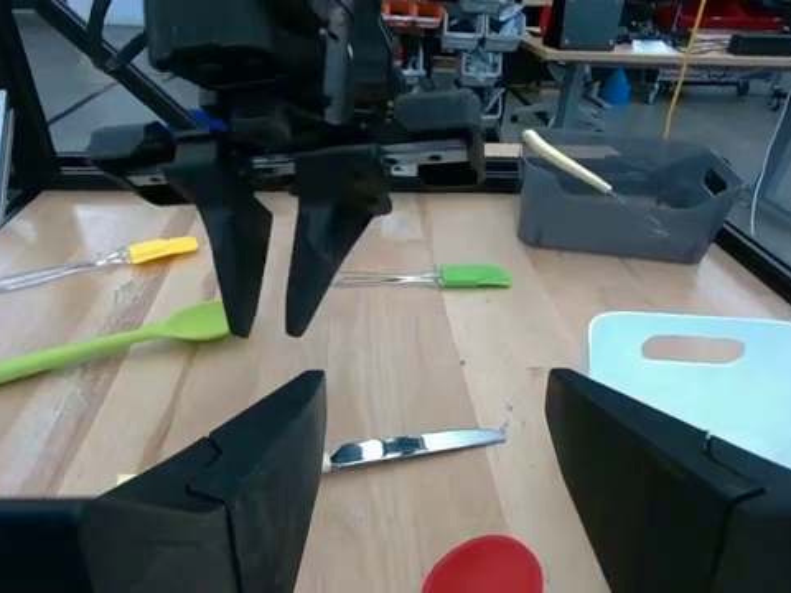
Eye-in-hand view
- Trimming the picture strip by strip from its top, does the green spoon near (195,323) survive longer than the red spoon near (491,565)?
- No.
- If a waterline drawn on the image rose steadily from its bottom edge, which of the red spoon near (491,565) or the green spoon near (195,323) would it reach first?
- The red spoon.
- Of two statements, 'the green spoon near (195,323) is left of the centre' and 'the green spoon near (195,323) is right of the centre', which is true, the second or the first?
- The first.
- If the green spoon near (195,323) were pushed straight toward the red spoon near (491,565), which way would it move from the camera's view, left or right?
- Right.
